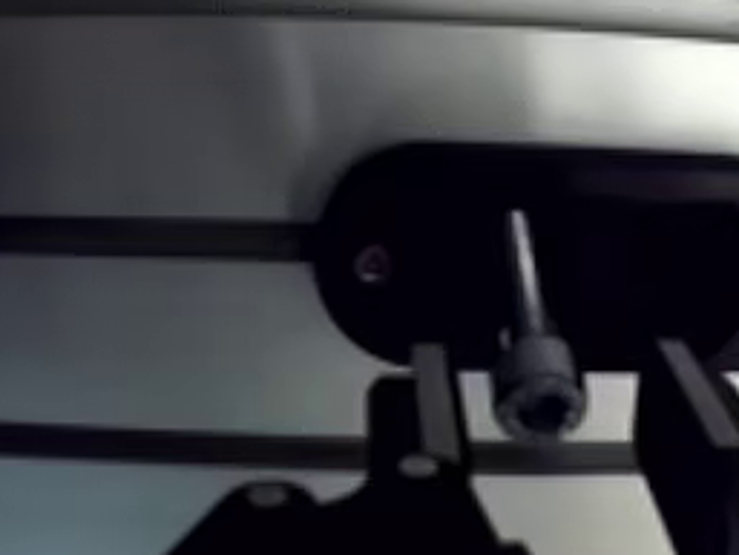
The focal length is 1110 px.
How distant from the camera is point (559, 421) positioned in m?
0.174

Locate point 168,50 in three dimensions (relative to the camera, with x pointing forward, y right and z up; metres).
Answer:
(0.205, -0.038, 0.043)

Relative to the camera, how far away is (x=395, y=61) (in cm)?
20.6

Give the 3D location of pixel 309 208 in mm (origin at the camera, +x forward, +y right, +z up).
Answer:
(218, -12, 14)

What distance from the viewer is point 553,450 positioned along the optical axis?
0.798 ft

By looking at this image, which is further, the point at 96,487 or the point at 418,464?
the point at 96,487

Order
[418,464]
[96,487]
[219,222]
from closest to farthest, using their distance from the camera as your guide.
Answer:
1. [418,464]
2. [219,222]
3. [96,487]

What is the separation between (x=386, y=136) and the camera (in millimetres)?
213

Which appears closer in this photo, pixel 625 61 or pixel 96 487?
pixel 625 61

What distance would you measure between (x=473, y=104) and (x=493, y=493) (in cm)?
9.0

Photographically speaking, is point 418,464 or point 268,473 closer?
point 418,464

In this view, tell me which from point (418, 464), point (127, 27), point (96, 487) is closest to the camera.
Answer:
point (418, 464)

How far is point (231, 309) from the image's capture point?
227mm

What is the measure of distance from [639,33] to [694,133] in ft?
0.076

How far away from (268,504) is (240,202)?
0.100 metres

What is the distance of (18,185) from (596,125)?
0.379 ft

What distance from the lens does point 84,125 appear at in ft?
0.690

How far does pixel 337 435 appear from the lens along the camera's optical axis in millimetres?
240

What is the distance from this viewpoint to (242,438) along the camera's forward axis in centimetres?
24.7

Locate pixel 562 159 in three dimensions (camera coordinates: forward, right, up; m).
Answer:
(0.210, 0.037, 0.023)

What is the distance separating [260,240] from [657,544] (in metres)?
0.119

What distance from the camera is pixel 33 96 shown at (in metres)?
0.208

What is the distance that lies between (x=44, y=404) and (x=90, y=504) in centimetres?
2.8
